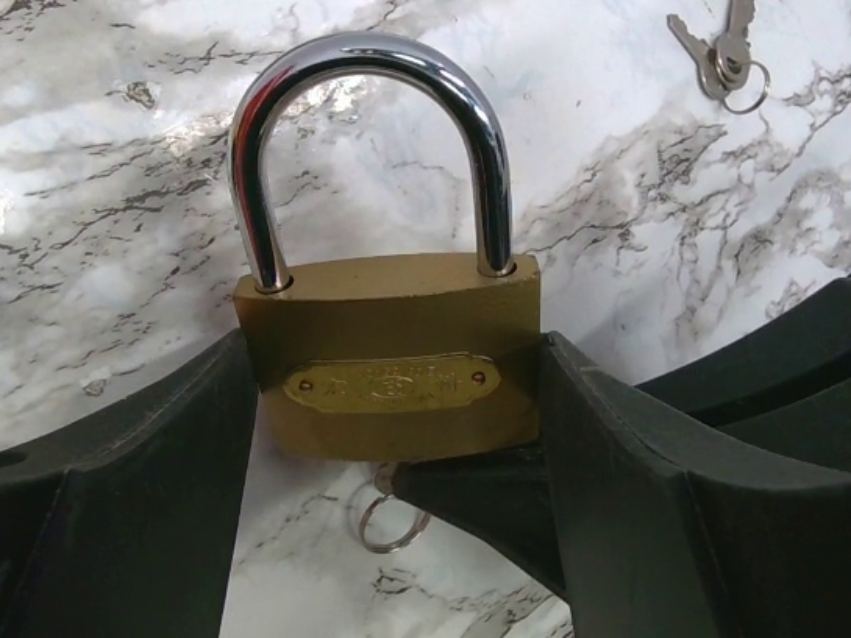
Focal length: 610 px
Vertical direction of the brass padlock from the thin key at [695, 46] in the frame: down
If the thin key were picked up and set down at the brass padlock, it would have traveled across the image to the left.
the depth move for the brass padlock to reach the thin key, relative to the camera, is farther
